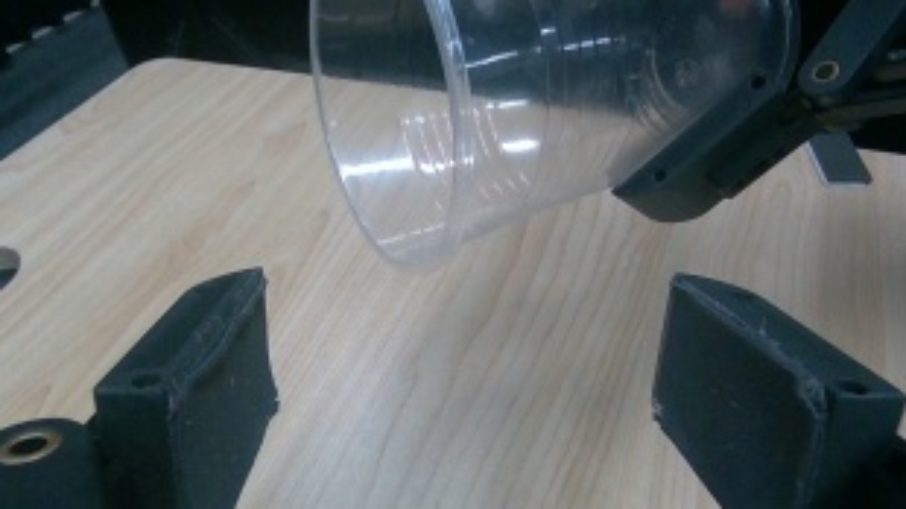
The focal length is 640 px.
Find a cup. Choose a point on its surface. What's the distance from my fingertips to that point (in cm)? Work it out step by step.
Where the fingertips would meet: at (460, 338), depth ≈ 11.4 cm
Cup: at (521, 62), depth ≈ 10.9 cm
Forward = object depth - fingertip depth = 10.9 - 11.4 = -0.5 cm
Right of the fingertips ≈ 1.0 cm
Down from the fingertips ≈ -4.8 cm
Distance = sqrt(forward^2 + right^2 + down^2) = sqrt((-0.5)^2 + 1.0^2 + (-4.8)^2) = 4.9 cm
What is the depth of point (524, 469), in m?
0.24
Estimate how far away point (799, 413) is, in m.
0.07
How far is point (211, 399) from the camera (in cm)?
7.8
